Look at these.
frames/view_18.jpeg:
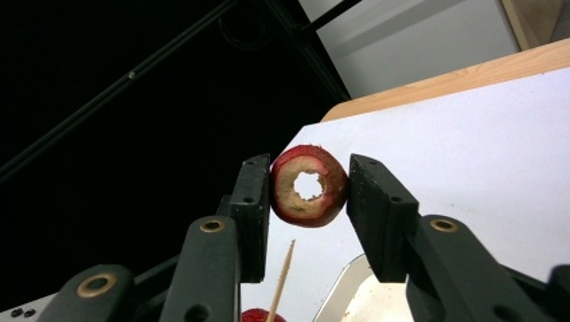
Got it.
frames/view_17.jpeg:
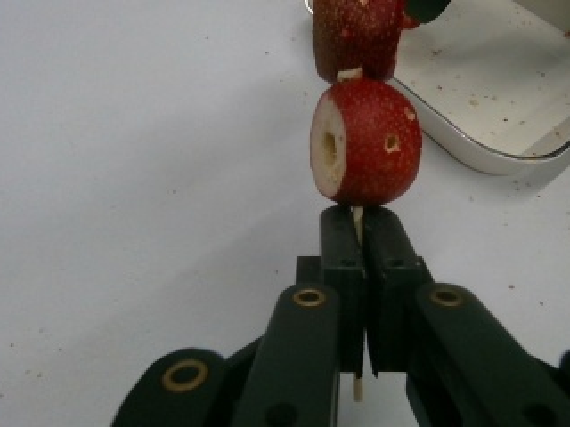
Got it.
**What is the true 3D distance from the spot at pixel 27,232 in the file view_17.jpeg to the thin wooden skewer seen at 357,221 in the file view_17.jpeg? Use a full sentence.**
As the crow flies, the spot at pixel 27,232 in the file view_17.jpeg to the thin wooden skewer seen at 357,221 in the file view_17.jpeg is 0.118 meters.

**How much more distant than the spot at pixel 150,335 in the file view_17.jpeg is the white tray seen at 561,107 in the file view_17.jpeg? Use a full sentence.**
Measured from the camera, the white tray seen at 561,107 in the file view_17.jpeg sits behind the spot at pixel 150,335 in the file view_17.jpeg by 0.061 meters.

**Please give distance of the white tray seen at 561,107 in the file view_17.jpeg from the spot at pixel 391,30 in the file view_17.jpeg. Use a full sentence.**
A string stretched from the white tray seen at 561,107 in the file view_17.jpeg to the spot at pixel 391,30 in the file view_17.jpeg would measure 0.151 meters.

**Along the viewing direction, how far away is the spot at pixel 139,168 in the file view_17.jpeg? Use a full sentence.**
The range from the camera to the spot at pixel 139,168 in the file view_17.jpeg is 0.157 meters.

